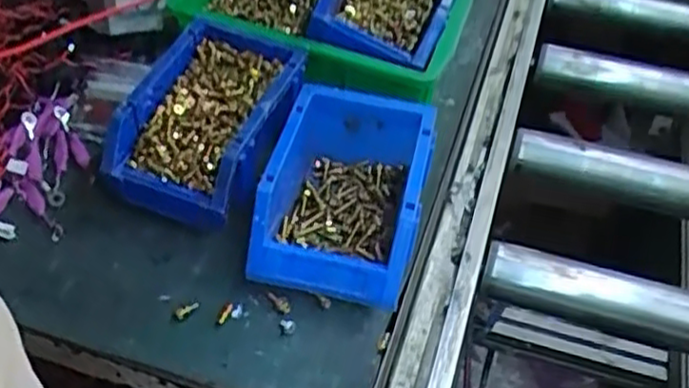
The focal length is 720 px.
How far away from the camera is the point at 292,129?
51.5cm

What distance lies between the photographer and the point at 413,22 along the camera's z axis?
1.962 feet

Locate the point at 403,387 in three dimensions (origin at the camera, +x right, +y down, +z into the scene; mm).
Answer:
(40, 132, 488)

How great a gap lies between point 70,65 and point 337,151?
9.27 inches

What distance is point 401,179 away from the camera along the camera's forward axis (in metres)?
0.535

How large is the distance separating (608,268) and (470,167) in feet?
0.464

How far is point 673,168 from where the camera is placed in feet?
2.223

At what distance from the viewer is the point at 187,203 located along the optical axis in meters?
0.511

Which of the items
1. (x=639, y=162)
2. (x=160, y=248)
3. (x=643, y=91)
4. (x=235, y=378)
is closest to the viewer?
(x=235, y=378)

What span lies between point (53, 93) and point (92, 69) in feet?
0.126

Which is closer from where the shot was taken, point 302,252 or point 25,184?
point 302,252

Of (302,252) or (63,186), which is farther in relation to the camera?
(63,186)

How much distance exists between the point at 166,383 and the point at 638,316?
0.373 m

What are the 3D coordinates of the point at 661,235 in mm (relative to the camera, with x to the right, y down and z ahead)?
(396, 52, 895)

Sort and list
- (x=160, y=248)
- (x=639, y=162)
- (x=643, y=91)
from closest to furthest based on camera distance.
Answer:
(x=160, y=248)
(x=639, y=162)
(x=643, y=91)

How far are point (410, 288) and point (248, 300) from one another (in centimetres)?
11.3

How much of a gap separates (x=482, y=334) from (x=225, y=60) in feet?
1.550

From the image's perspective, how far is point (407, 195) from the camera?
47.8 centimetres

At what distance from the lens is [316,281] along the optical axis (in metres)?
0.485

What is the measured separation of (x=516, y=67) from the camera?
64.9cm

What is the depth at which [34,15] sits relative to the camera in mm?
604

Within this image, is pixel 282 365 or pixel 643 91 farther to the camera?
pixel 643 91

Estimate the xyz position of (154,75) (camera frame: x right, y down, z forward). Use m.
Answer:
(-0.143, -0.089, 0.540)
